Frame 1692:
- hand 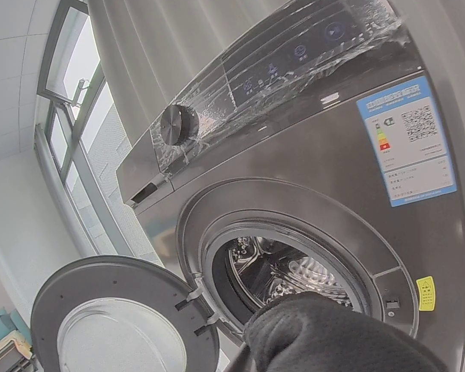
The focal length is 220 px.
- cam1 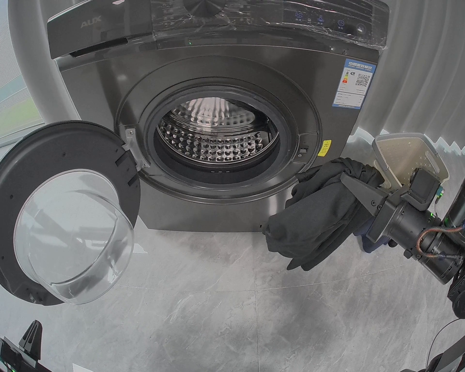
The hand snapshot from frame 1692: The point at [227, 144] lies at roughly 0.280 metres from the camera.
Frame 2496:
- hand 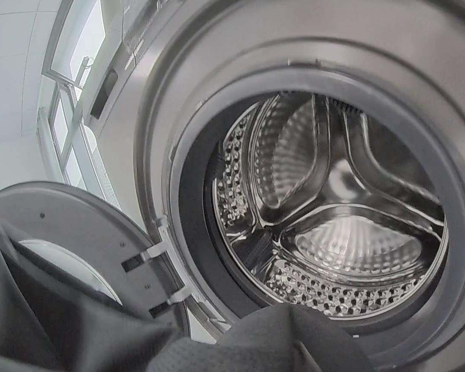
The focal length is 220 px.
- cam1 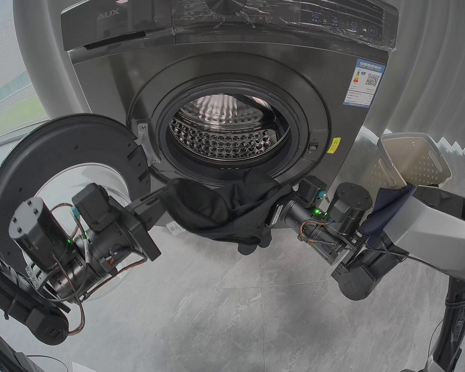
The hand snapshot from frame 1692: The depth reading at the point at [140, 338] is 0.372 metres.
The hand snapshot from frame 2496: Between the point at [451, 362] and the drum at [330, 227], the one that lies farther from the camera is the drum at [330, 227].
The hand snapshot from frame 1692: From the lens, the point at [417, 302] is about 0.182 metres away.
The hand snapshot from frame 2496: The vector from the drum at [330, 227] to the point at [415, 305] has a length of 0.292 metres.
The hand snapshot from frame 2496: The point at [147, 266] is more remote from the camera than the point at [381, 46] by 0.181 metres.
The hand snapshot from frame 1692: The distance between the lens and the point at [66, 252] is 3.063 metres.
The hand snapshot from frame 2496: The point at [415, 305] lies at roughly 0.160 metres from the camera.
